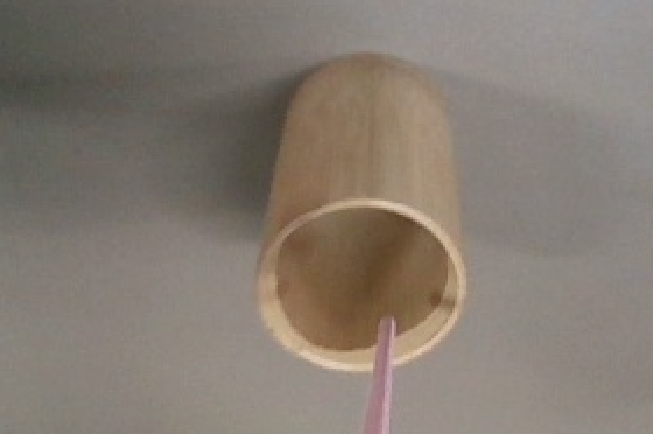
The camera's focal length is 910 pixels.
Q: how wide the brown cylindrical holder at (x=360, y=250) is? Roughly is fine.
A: 7 cm
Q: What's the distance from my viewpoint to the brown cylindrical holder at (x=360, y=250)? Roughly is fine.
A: 41 cm
